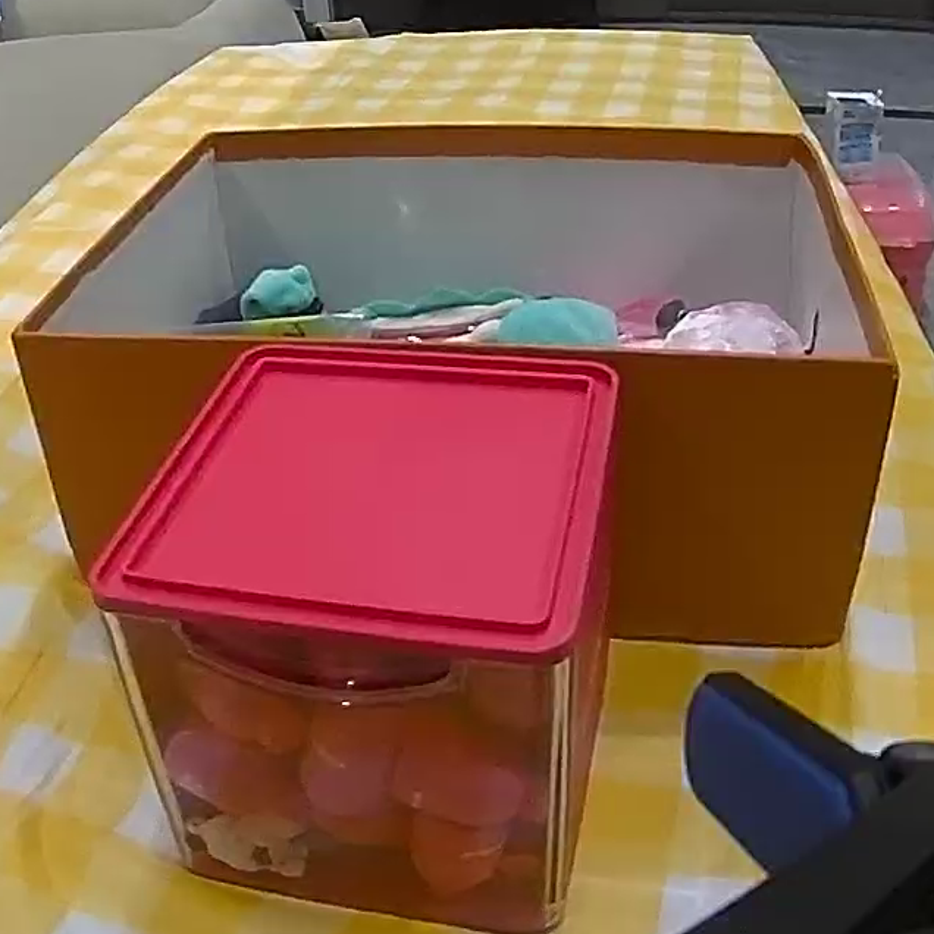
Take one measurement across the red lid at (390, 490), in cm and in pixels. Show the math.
Physical size ≈ 11.2 cm
Opposite edges: (165, 464), (600, 515)
Size in the image = sqrt((600 - 165)^2 + (515 - 464)^2) = 438 px
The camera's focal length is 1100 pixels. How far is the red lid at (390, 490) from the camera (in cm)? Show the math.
Depth = focal length * physical size / size in the image = 1100 * 11.2 / 438 = 28.1 cm
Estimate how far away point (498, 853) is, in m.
0.260
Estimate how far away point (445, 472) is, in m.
0.273
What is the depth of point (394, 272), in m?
0.536
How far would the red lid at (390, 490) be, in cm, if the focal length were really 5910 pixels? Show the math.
Depth = focal length * physical size / size in the image = 5910 * 11.2 / 438 = 151.1 cm
